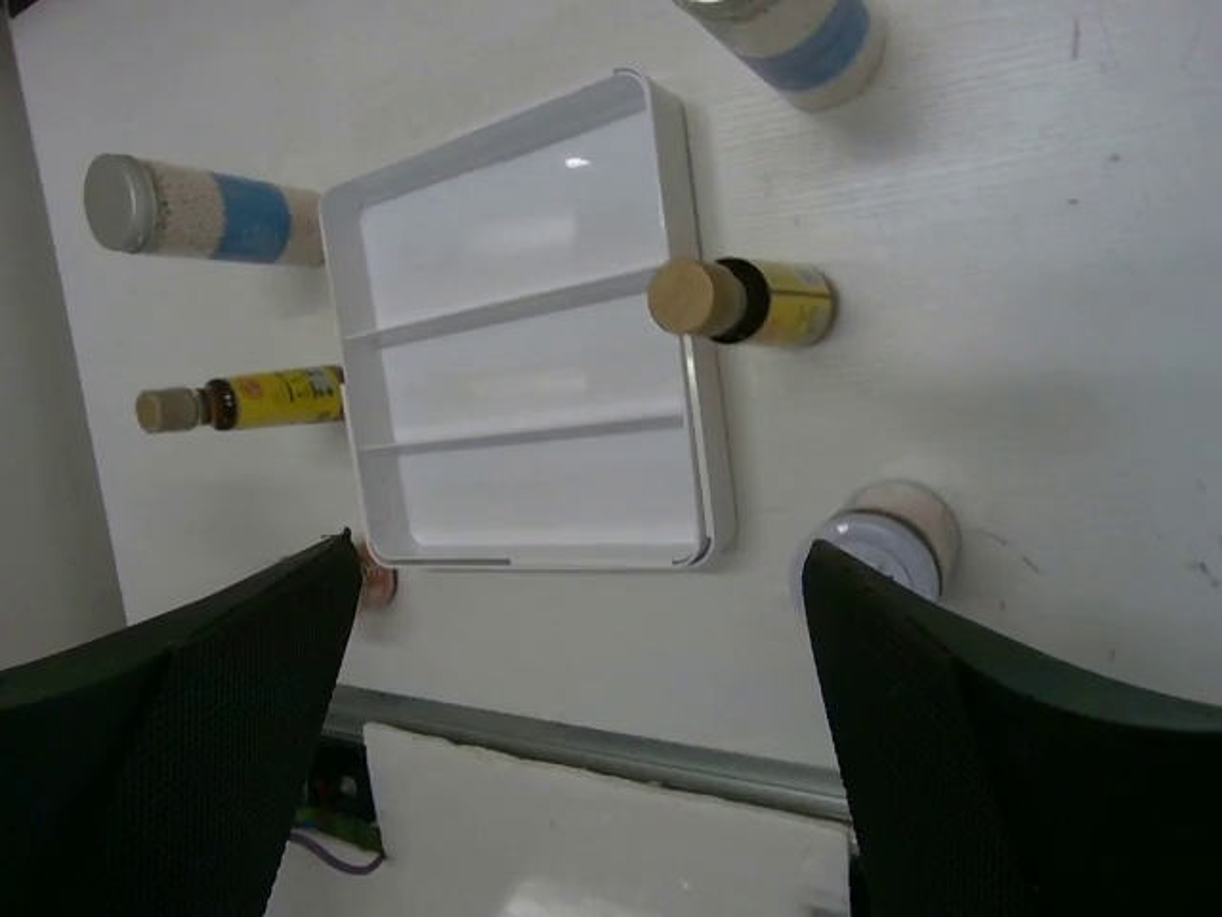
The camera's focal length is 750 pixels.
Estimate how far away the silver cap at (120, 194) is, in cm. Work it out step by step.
Physical size ≈ 5.6 cm
Edge pixels: (120, 155), (120, 251)
Apparent size = 251 - 155 = 96 px
Depth = focal length · physical size / apparent size = 750 · 5.6 / 96 = 43.8 cm
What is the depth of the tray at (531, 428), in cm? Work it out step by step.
Physical size ≈ 28.1 cm
Edge pixels: (496, 122), (555, 567)
Apparent size = √((555 - 496)² + (567 - 122)²) = 449 px
Depth = focal length · physical size / apparent size = 750 · 28.1 / 449 = 46.9 cm
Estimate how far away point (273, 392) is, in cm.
52.6
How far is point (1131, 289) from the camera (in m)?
0.33
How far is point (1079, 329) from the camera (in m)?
0.34
